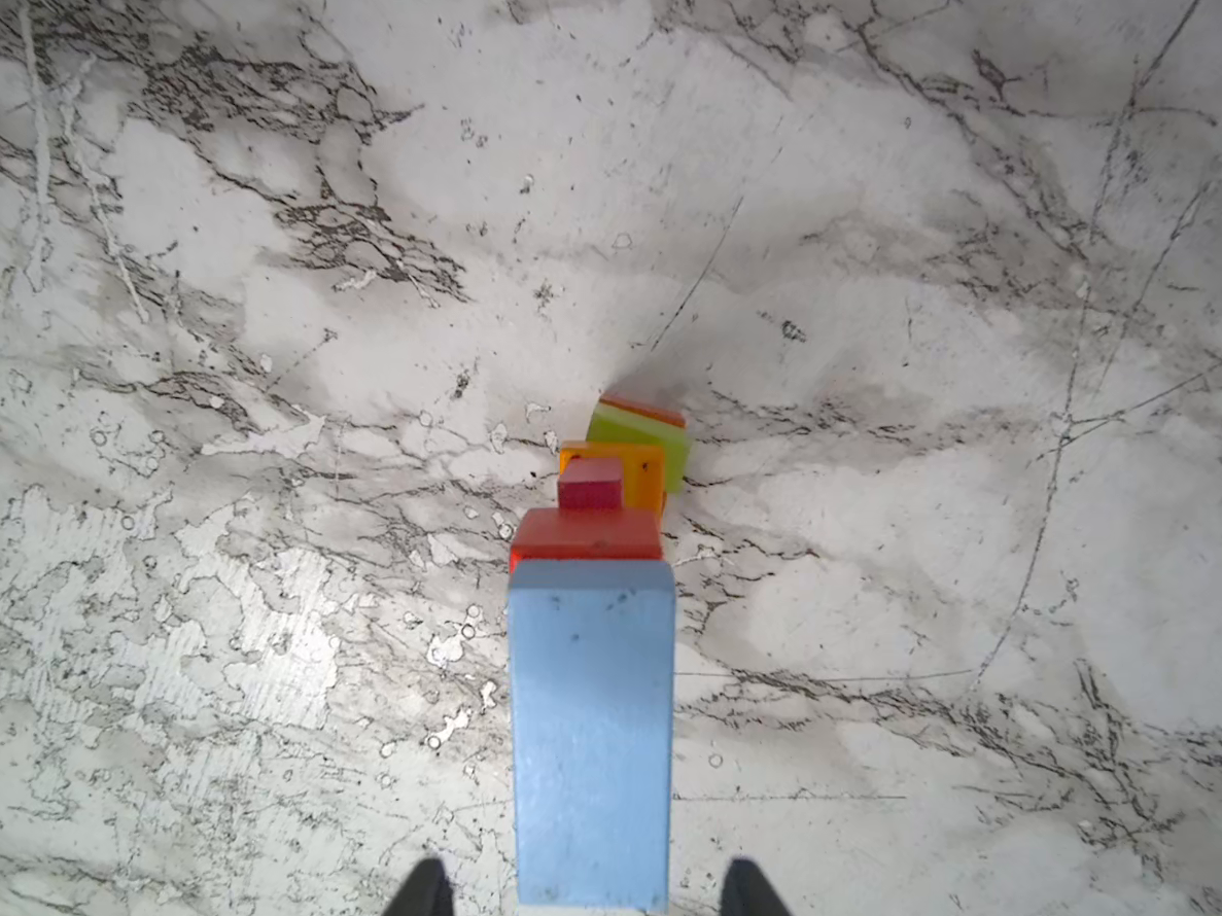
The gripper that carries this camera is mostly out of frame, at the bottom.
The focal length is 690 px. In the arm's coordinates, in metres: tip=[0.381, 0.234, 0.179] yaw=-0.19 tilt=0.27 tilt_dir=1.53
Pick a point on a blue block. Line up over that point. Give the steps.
Blue block: at (590, 729)
Going straight down, the gripper lands at: (589, 775)
Gap right in the image ≈ 0.000 m
Gap up in the image ≈ 0.008 m
Image right, in the arm's axes = (cos(yaw), sin(yaw)) = (cos(-0.19), sin(-0.19)) = (0.982, -0.189)
Image up, in the arm's axes = (-sin(yaw), cos(yaw)) = (0.189, 0.982)
Move = gap right · image right + gap up · image up = 0.000 · (0.982, -0.189) + 0.008 · (0.189, 0.982) = (0.002, 0.008) m
Target = tip + move = (0.381, 0.234) + (0.002, 0.008) = (0.383, 0.242) m
Distance to move = √(0.002² + 0.008²) = 0.008 m
Already lined up (within 0.02 m)? 0.008 < 0.02, so yes
